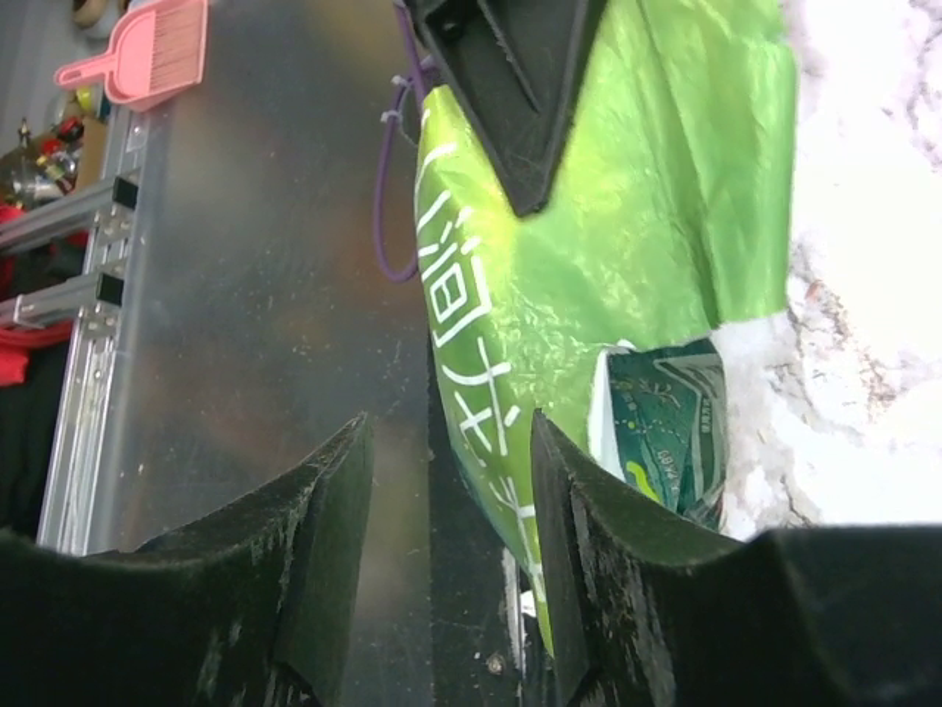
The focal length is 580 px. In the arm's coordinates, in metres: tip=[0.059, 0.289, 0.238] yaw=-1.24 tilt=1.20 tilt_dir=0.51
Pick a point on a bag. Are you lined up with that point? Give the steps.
Bag: at (589, 265)
Going straight down, the gripper lands at: (523, 455)
Offset right in the picture ≈ 0.027 m
Offset up in the picture ≈ 0.064 m
Picture right, in the arm's axes = (cos(yaw), sin(yaw)) = (cos(-1.24), sin(-1.24)) = (0.325, -0.946)
Picture up, in the arm's axes = (-sin(yaw), cos(yaw)) = (0.946, 0.325)
Move = offset right × picture right + offset up × picture up = 0.027 × (0.325, -0.946) + 0.064 × (0.946, 0.325) = (0.069, -0.005) m
New position = tip + move = (0.059, 0.289) + (0.069, -0.005) = (0.128, 0.284) m
Length of the move = √(0.069² + (-0.005)²) = 0.069 m
Lined up (within 0.02 m)? 0.069 ≥ 0.02, so no
